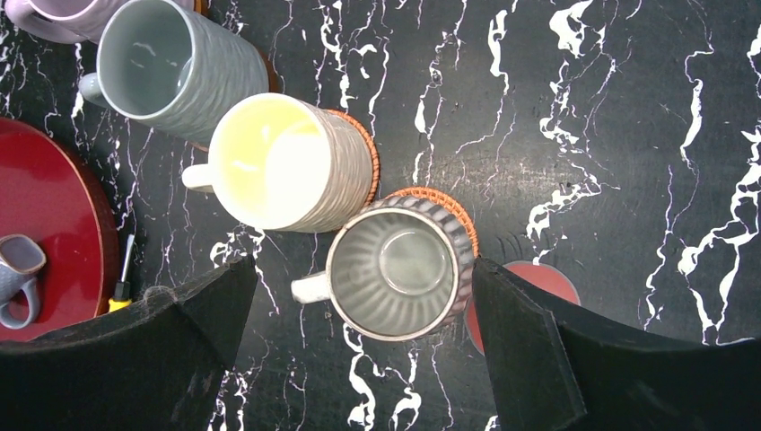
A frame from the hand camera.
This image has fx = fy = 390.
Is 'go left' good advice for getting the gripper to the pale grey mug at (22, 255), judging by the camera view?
yes
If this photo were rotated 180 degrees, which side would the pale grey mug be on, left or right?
right
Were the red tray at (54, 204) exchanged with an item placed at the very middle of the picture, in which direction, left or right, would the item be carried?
left
